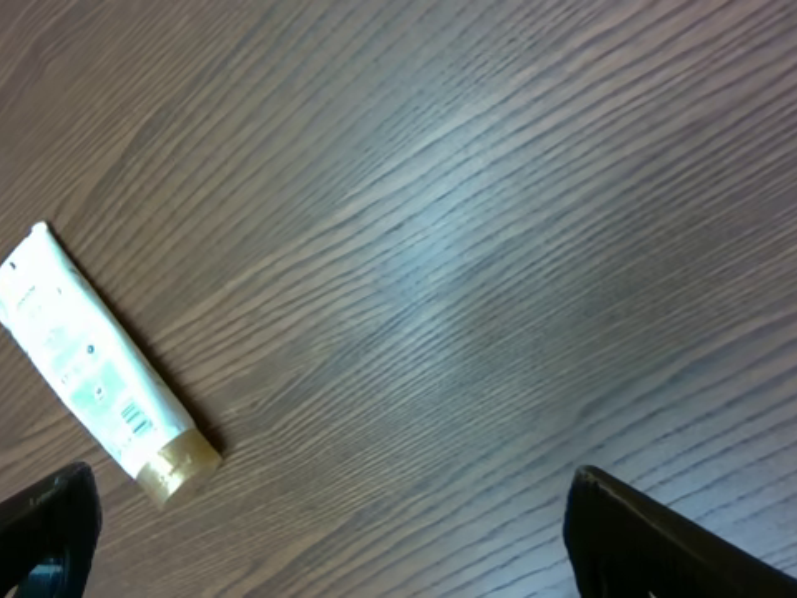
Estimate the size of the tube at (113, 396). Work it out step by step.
Real span ≈ 21.2 cm
Endpoints: (9, 257), (188, 496)
Span in pixels = √((188 − 9)² + (496 − 257)²) = 299 px
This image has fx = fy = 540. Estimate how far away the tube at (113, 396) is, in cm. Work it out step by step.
Depth = focal length × real span ÷ span in pixels = 540 × 21.2 ÷ 299 = 38.3 cm
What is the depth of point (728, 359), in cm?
25.8
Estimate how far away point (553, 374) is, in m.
0.284
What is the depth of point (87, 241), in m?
0.376
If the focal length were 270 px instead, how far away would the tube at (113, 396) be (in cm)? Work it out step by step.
Depth = focal length × real span ÷ span in pixels = 270 × 21.2 ÷ 299 = 19.1 cm
